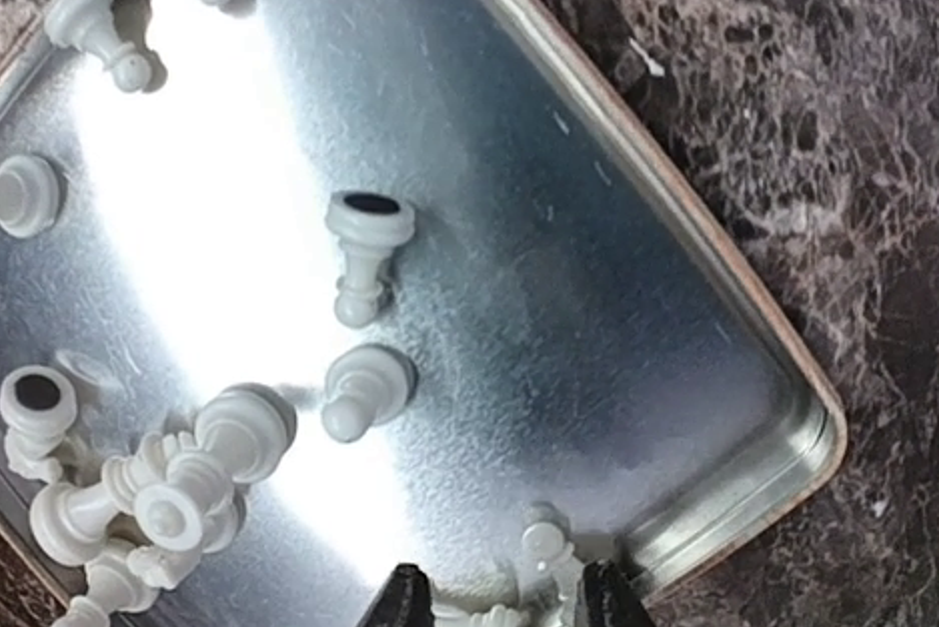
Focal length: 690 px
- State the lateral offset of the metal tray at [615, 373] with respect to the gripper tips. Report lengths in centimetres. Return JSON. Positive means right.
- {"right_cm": 2.1}
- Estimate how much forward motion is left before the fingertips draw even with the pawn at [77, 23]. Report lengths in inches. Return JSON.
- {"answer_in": 2.1}
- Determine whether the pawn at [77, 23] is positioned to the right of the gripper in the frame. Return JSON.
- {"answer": false}
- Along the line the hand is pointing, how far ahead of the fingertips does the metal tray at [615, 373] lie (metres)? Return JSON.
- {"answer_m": 0.043}
